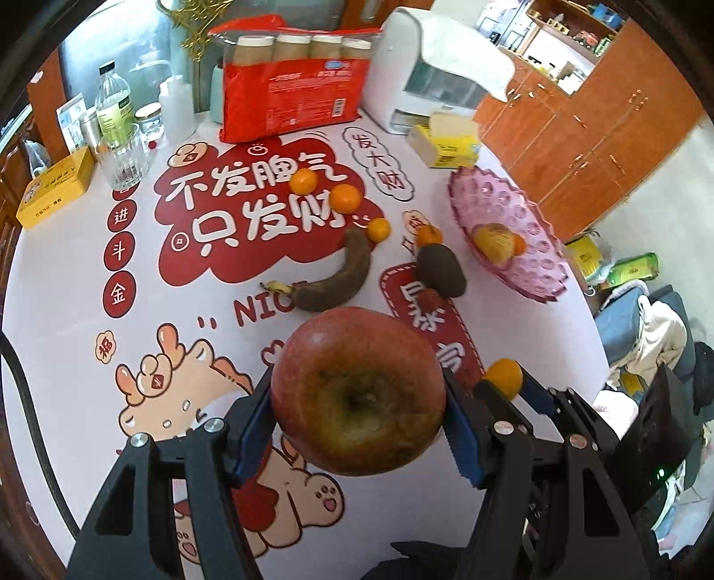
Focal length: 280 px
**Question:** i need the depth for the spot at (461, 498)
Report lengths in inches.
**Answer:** 10.3 inches

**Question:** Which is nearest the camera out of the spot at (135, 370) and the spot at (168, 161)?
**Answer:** the spot at (135, 370)

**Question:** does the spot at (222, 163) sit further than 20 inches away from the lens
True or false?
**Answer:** false

